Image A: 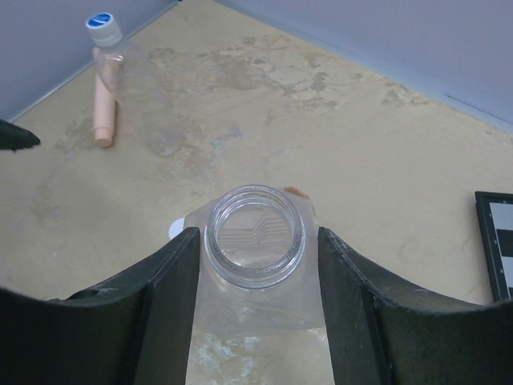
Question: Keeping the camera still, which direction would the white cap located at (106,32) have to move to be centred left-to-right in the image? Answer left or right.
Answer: right

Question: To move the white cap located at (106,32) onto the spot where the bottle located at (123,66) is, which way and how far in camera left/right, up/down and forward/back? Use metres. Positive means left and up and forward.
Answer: -0.003, -0.021, 0.036

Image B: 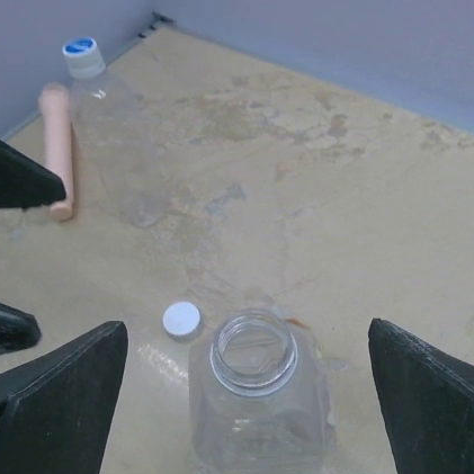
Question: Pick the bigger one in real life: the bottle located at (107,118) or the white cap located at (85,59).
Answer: bottle

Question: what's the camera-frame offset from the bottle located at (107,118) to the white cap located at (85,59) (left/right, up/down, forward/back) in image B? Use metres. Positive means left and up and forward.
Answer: 0.004, 0.034, -0.047

